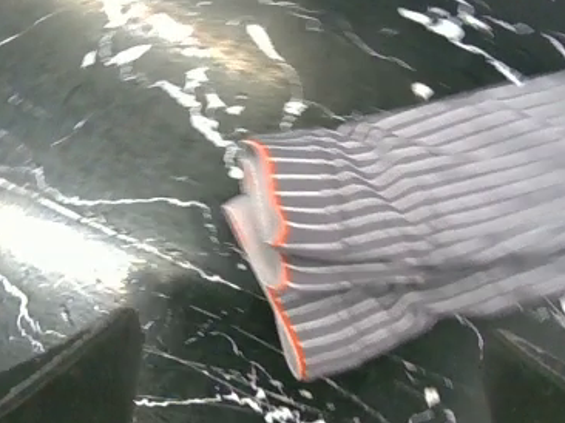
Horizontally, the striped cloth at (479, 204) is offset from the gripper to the right.
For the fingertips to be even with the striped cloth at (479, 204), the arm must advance 10.0 cm.
